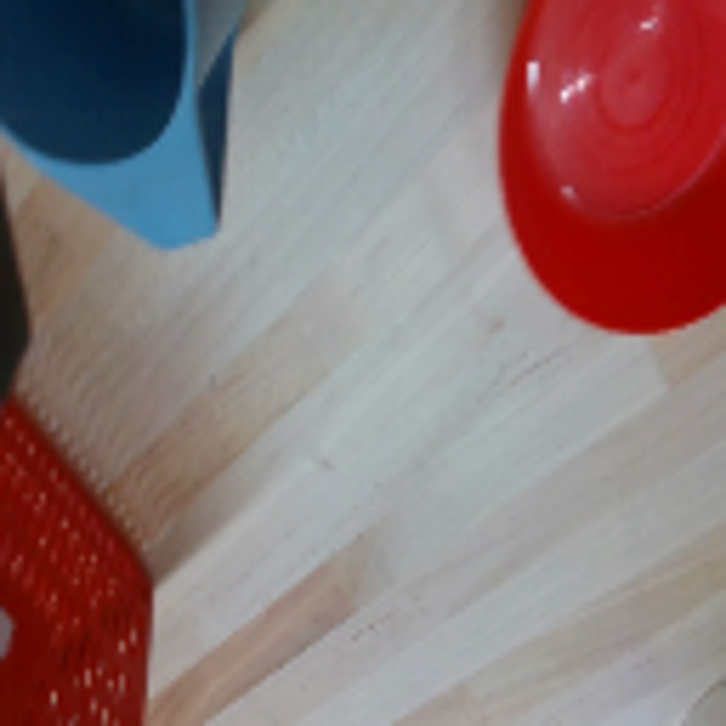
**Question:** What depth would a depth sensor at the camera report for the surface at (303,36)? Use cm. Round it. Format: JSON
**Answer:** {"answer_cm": 29}

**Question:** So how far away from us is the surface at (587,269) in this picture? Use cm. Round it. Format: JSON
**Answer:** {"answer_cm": 30}

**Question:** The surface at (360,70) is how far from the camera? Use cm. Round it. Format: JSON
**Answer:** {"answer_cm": 30}

